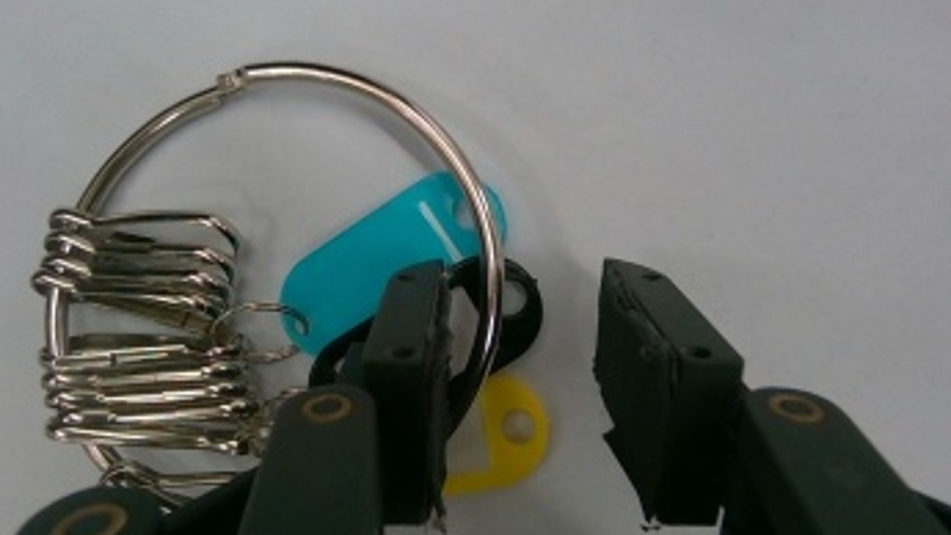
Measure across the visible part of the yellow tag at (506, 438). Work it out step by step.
Physical span ≈ 2.2 cm
Edges: (487, 489), (527, 386)
Apparent span = √((527 - 487)² + (489 - 386)²) = 110 px
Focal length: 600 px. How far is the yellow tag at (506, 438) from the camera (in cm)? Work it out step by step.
Depth = focal length × physical span / apparent span = 600 × 2.2 / 110 = 12.0 cm
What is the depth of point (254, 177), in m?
0.121
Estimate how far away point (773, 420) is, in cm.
6.5
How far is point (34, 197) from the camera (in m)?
0.124
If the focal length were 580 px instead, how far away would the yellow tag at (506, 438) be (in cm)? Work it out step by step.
Depth = focal length × physical span / apparent span = 580 × 2.2 / 110 = 11.6 cm
